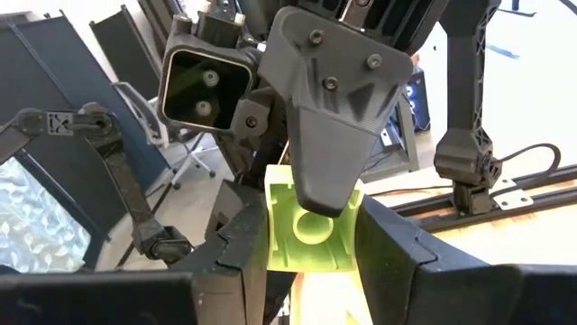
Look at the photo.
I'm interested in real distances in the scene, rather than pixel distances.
How far do you reckon pixel (426,226) is from pixel (548,13)?
=> Approx. 420.0 centimetres.
Guess how far pixel (183,48) is from the lens.
=> Approx. 14.6 centimetres.
What depth does the camera see pixel (13,257) at?
=> Approx. 162.0 centimetres.
How far away does pixel (548,13) sit from the point where this was shot?
=> Approx. 325.8 centimetres.
Distance of pixel (125,157) from the lens?
=> Approx. 51.9 centimetres.
